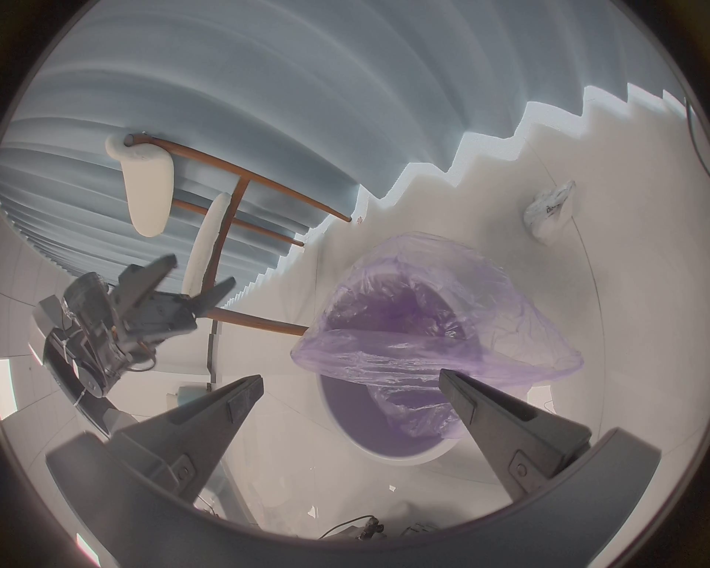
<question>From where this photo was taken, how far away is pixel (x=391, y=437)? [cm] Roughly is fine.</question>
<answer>Pixel (x=391, y=437) is at a depth of 17 centimeters.</answer>
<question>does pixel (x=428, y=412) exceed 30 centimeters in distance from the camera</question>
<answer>No.</answer>
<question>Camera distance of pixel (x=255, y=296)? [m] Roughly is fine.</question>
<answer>In camera coordinates, pixel (x=255, y=296) has a depth of 1.36 meters.</answer>
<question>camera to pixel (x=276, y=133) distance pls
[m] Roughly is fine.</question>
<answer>Pixel (x=276, y=133) appears at a camera distance of 0.43 meters.</answer>
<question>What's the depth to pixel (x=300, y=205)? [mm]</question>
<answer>Looking through the camera, pixel (x=300, y=205) is about 687 millimeters away.</answer>
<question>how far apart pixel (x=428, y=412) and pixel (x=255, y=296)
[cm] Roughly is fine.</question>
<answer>A straight line from pixel (x=428, y=412) to pixel (x=255, y=296) would be 147 centimeters long.</answer>
